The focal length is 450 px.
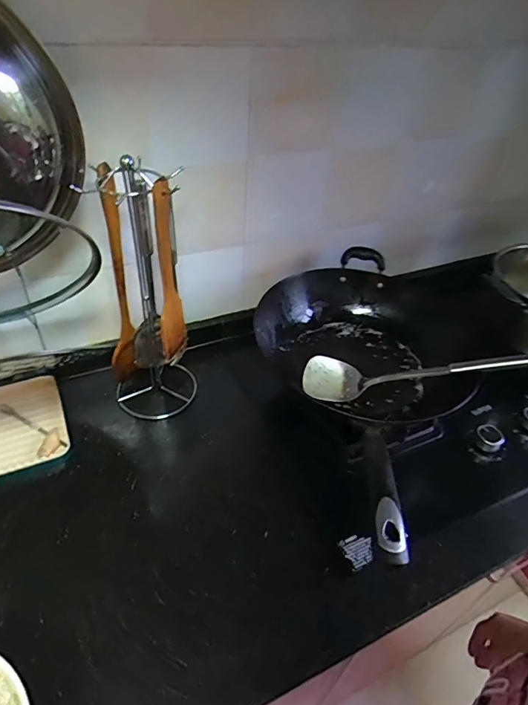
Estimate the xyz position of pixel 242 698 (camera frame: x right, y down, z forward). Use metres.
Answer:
(-0.023, 0.374, 0.486)

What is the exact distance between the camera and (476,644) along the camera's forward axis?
59.5cm

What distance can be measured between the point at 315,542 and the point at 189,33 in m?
0.720

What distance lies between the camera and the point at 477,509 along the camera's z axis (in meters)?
0.660

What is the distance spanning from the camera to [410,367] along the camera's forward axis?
778mm

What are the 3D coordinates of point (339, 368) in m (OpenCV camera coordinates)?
(0.126, 0.026, 0.753)

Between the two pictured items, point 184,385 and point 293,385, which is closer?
point 293,385

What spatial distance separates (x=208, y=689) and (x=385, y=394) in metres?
0.460

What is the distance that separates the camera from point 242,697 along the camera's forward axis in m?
0.487

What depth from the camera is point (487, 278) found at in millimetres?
734

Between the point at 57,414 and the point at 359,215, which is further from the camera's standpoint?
the point at 359,215

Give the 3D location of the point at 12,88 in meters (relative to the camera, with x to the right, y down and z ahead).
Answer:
(-0.265, -0.278, 0.475)

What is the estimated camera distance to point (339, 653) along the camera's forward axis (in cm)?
52.0

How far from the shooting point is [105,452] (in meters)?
0.704

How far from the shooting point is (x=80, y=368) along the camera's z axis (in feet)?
2.563

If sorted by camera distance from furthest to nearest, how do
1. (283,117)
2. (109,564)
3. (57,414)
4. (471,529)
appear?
(283,117) > (57,414) > (471,529) > (109,564)

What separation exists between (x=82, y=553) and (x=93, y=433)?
0.661 feet

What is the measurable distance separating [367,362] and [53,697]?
642mm

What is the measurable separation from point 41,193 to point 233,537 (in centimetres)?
50.6

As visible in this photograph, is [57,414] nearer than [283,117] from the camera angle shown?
Yes

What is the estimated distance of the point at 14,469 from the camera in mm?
648

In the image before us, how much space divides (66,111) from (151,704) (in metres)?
0.648

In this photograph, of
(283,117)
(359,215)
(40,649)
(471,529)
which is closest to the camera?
(40,649)
